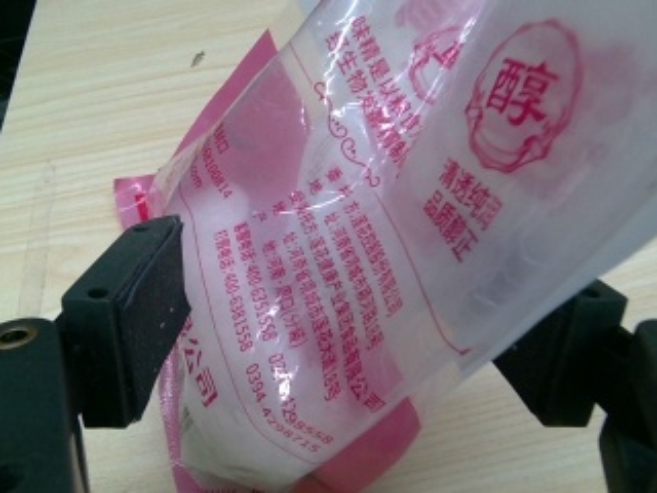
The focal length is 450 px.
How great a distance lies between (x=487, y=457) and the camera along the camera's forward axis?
0.134m

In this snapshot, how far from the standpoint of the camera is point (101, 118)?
0.736 feet

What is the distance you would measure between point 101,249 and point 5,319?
0.143 feet

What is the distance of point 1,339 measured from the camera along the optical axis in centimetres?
6.5

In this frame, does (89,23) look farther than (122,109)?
Yes

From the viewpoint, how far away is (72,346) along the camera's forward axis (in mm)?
69

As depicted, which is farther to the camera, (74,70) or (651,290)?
(74,70)

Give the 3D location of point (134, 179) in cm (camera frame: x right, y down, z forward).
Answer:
(-8.7, -3.0, 19.2)

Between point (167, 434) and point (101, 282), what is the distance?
0.270 ft

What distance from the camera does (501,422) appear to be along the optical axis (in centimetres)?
14.0

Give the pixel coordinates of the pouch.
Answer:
[393, 206]

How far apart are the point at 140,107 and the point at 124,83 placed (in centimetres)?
2.7

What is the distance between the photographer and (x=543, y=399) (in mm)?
79

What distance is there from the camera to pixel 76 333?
0.224 feet

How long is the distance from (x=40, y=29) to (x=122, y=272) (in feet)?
0.968

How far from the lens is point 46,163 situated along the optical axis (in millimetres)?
206

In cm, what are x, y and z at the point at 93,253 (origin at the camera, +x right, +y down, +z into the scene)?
(-9.7, 0.3, 17.6)

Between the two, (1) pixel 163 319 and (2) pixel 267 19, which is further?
(2) pixel 267 19
